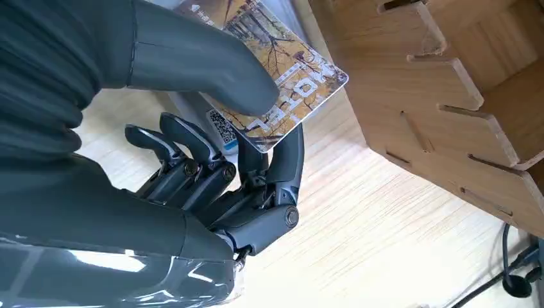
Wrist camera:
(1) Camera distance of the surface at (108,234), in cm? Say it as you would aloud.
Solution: seven centimetres
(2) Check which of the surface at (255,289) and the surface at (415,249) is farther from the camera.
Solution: the surface at (415,249)
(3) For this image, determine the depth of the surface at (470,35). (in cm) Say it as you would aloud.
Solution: sixteen centimetres
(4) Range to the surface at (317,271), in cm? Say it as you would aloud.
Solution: twenty-seven centimetres
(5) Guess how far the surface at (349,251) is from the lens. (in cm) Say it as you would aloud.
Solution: twenty-seven centimetres
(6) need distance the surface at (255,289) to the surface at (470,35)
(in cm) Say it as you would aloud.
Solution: twenty-five centimetres
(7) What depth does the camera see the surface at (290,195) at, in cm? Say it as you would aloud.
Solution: thirteen centimetres
